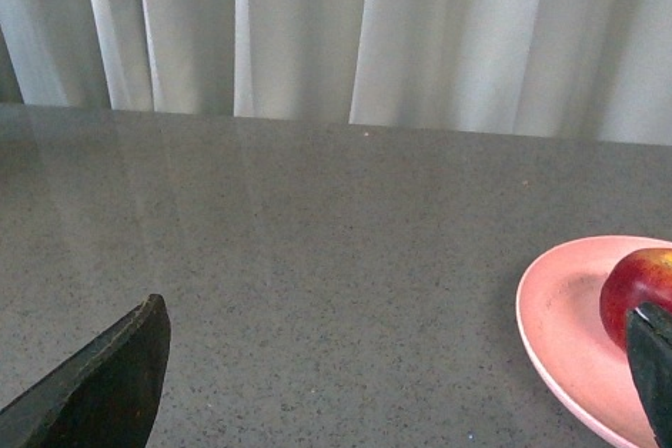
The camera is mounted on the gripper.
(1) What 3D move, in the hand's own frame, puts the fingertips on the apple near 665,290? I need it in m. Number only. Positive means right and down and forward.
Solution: 0.204, 0.166, 0.212
